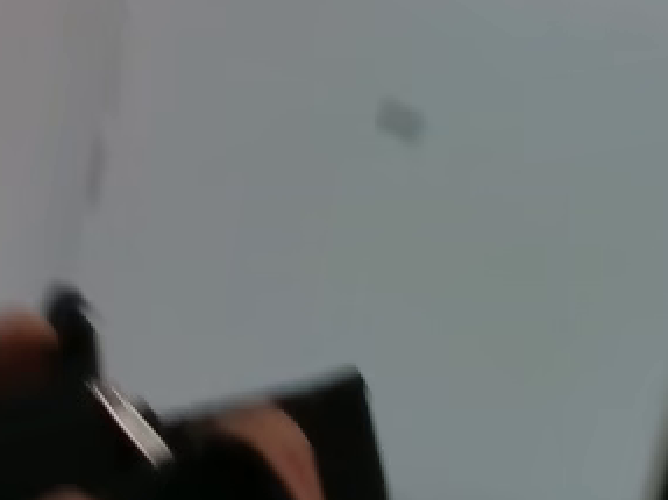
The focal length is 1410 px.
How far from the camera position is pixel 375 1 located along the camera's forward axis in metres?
0.91

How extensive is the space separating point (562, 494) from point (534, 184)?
0.20m

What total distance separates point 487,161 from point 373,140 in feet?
0.25

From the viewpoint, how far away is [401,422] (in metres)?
0.93

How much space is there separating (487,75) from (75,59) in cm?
26.8

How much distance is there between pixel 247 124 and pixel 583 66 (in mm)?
222

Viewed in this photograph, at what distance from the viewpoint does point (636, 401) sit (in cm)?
88.5

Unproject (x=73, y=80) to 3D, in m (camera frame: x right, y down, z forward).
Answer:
(-0.170, -0.111, 0.937)

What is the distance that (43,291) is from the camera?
0.97m

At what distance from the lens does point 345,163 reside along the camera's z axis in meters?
0.93

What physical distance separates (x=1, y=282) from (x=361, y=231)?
23.5cm

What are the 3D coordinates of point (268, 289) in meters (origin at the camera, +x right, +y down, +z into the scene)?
(-0.044, 0.027, 0.948)

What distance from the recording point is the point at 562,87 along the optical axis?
0.88 meters

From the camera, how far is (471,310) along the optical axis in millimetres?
911

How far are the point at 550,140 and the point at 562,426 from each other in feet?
0.60

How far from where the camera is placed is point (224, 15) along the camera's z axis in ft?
3.08

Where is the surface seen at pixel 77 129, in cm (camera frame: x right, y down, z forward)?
(-17.1, -8.1, 95.7)

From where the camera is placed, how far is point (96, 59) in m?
0.96
